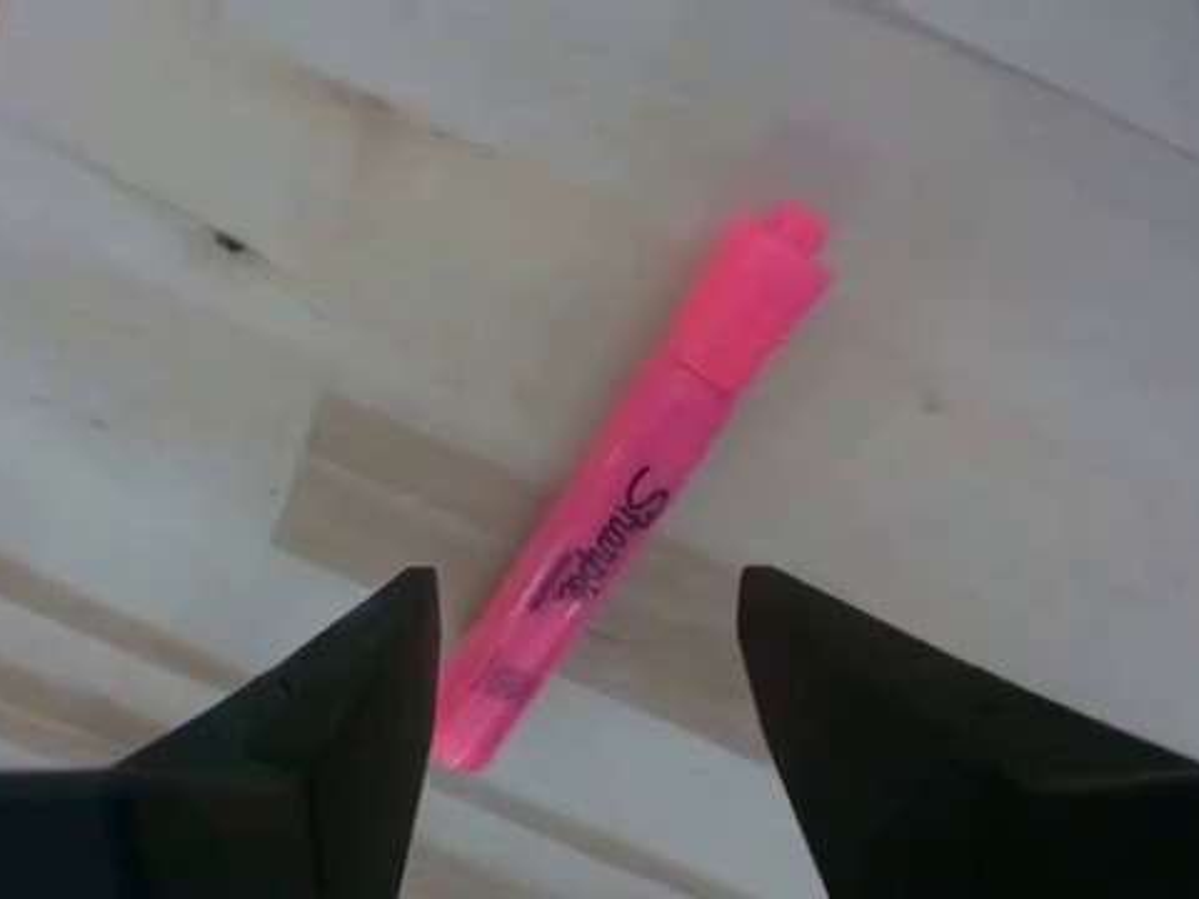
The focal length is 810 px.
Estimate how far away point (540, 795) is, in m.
0.182
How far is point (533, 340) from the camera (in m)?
0.143
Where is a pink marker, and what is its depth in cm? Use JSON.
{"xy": [623, 510], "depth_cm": 13.8}
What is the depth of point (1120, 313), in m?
0.128
